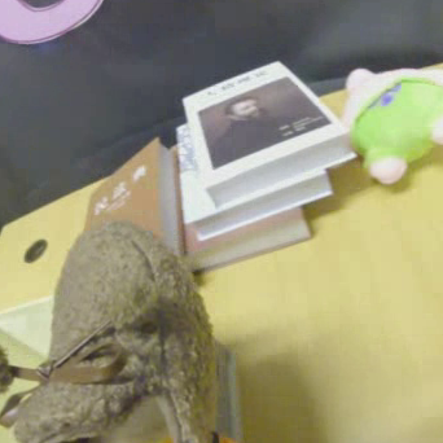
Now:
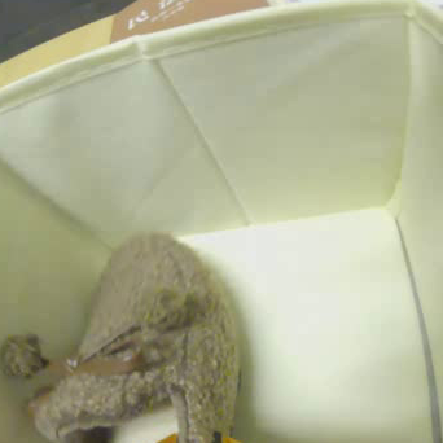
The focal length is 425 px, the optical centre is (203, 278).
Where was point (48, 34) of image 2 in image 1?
[54, 188]
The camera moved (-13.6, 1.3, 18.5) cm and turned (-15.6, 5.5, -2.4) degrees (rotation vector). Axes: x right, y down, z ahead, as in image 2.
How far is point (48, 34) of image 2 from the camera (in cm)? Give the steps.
Match in image 1: (54, 188)
Lens distortion: too large to triangulate
Estimated depth: about 62.4 cm
